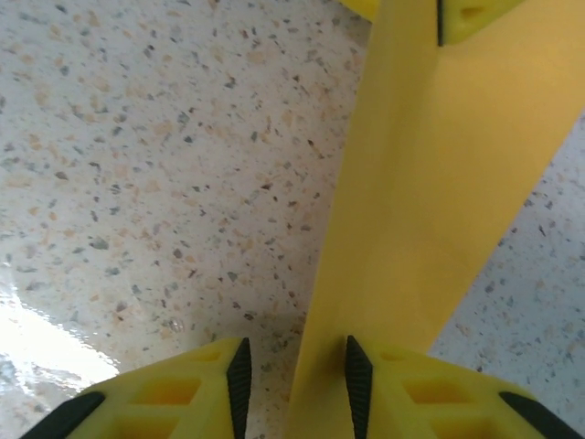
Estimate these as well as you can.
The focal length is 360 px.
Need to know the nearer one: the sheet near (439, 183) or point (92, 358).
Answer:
Point (92, 358) is closest.
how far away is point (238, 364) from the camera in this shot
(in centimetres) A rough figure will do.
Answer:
8 cm or so.
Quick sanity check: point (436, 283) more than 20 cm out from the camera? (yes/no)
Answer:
no
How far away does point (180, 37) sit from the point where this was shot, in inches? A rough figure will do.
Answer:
I'd say 4 in.
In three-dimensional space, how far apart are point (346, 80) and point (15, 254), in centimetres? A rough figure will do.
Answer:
About 11 cm.
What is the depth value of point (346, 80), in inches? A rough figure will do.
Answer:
The depth is 5 in.
